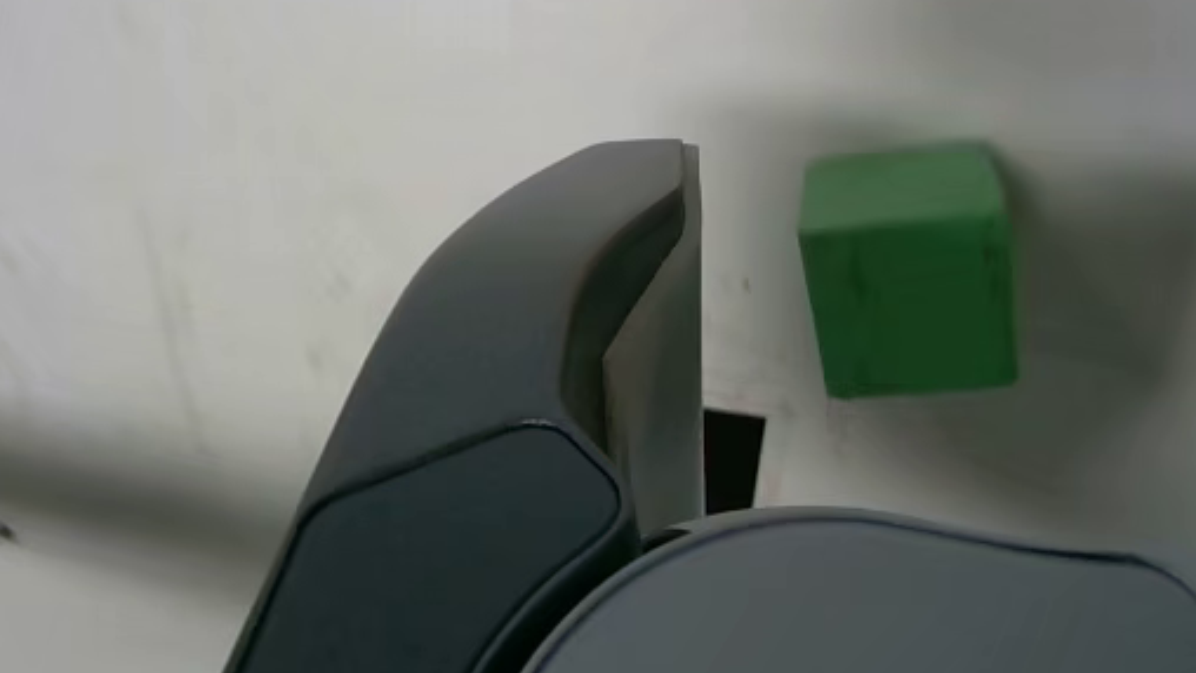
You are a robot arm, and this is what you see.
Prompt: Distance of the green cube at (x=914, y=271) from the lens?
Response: ~6.6 in.

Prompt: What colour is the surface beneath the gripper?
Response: Whitish grey.

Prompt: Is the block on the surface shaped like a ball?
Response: No, it's shaped like a cube.

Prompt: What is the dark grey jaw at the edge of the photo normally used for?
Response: Gripping and picking up objects.

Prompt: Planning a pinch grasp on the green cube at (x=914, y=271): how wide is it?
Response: ~1.5 in.

